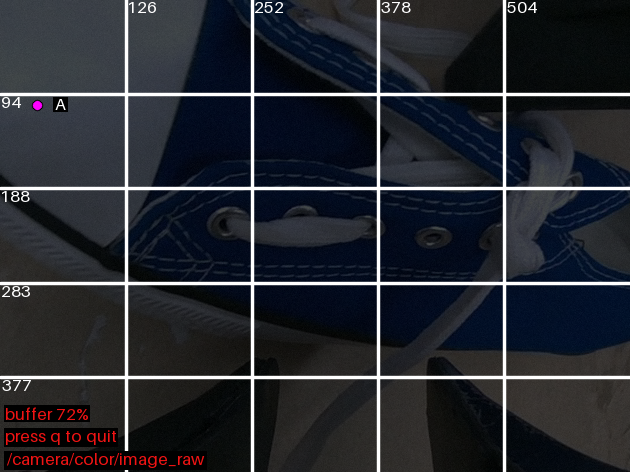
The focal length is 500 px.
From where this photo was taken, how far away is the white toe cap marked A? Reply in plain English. Depth: 3.9 in.
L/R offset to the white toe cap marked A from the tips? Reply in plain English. Estimate: 2.3 in to the left.
